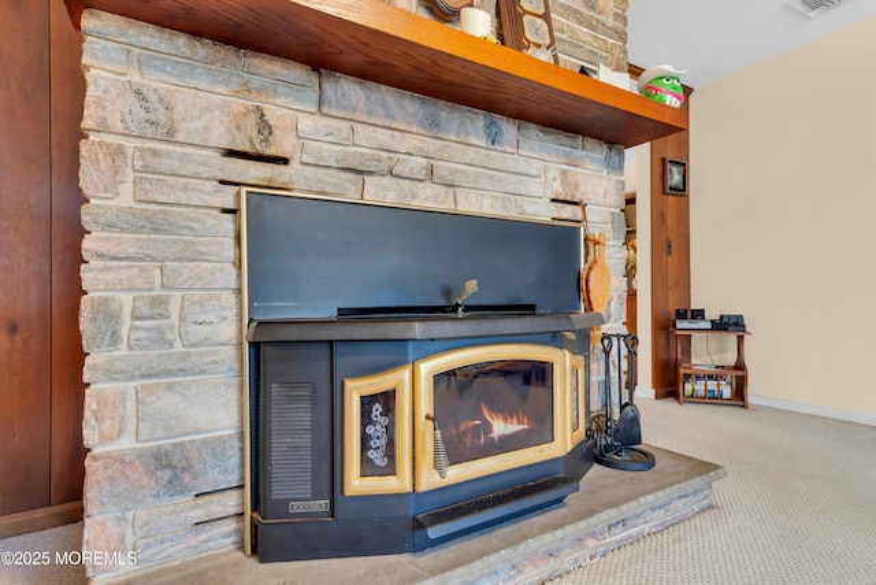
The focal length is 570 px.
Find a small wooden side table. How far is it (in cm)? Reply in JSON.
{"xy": [711, 374], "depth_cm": 372.7}
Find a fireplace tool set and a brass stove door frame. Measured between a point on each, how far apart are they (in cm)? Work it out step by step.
Fireplace tool set: pixel (628, 413), depth ≈ 217.4 cm
Brass stove door frame: pixel (500, 459), depth ≈ 169.6 cm
Gap across the image ≈ 54.6 cm
Depth gap = 217.4 − 169.6 = 47.8 cm
Distance = √(gap across the image² + depth gap²) = √(54.6² + 47.8²) = 72.6 cm
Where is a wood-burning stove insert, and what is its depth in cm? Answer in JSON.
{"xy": [405, 376], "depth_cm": 153.7}
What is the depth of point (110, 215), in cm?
144.0
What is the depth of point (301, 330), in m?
1.497
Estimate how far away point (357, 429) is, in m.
1.517
